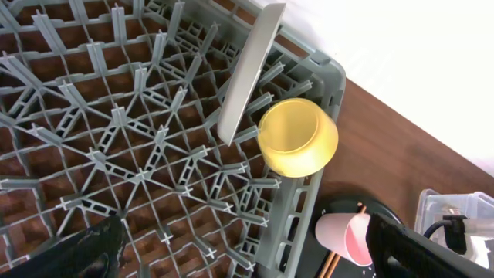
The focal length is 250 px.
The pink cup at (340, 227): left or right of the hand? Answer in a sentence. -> The pink cup at (340, 227) is positioned to the gripper's right.
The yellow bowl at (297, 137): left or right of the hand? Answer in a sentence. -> The yellow bowl at (297, 137) is positioned to the gripper's right.
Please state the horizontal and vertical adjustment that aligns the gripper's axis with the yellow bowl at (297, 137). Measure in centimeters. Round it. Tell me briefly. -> Shift 7 cm to the right and 7 cm down.
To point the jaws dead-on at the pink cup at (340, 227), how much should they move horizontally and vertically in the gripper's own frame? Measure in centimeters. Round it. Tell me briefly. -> Shift 14 cm to the right and 21 cm down.
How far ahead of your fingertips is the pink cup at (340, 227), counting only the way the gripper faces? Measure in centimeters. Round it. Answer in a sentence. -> Measured along the approach axis, the fingertips are short of the pink cup at (340, 227) by 21 cm.
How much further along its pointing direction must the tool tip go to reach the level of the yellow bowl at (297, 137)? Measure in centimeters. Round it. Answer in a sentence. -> The yellow bowl at (297, 137) lies ahead of the gripper tips, along the gripper axis, by 23 cm.
